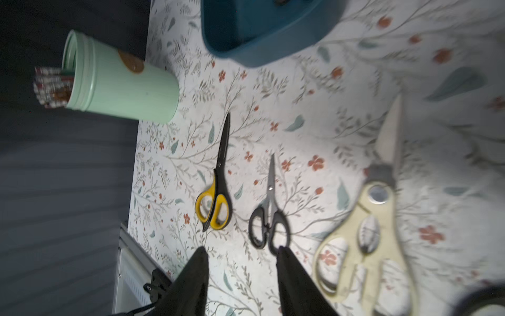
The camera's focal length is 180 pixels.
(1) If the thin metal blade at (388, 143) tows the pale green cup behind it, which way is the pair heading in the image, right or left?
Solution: right
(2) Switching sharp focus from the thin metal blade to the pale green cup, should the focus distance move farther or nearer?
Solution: farther
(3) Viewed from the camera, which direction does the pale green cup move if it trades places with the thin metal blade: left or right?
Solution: right
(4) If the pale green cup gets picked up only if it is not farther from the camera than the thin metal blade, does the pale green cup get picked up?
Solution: no
